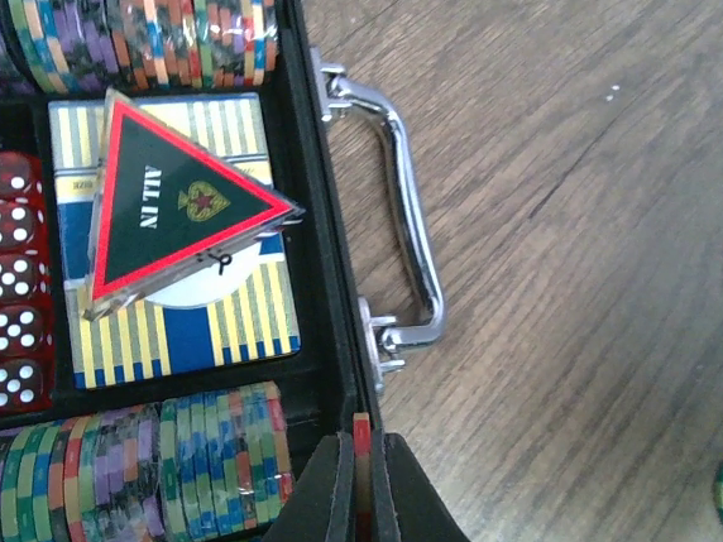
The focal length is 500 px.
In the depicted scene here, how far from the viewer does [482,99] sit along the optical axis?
227 millimetres

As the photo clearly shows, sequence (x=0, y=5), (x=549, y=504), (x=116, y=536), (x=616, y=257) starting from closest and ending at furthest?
(x=116, y=536), (x=0, y=5), (x=549, y=504), (x=616, y=257)

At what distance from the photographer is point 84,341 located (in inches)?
5.55

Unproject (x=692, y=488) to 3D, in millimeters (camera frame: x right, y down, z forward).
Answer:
(138, 91, 203)

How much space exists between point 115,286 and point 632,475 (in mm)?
205

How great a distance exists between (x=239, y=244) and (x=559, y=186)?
150mm

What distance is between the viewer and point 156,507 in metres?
0.121

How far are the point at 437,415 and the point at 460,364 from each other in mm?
22

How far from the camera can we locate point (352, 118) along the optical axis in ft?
0.691

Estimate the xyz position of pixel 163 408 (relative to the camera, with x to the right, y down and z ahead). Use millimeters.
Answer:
(-55, 38, 135)

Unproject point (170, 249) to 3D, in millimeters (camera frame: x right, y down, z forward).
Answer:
(-54, -6, 140)

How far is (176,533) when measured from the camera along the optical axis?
0.408 feet

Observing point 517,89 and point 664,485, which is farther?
point 517,89

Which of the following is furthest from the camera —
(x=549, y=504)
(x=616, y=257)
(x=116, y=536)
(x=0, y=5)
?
(x=616, y=257)

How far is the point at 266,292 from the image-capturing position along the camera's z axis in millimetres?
157

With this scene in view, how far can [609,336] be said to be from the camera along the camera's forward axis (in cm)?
21.2

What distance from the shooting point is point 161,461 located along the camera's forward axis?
12.3 cm

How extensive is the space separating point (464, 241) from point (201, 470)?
5.27 inches

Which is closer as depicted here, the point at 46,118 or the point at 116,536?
the point at 116,536

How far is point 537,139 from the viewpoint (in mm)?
228

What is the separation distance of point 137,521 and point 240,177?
97 millimetres

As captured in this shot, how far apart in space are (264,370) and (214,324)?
2.1cm

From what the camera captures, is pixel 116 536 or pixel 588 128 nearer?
pixel 116 536
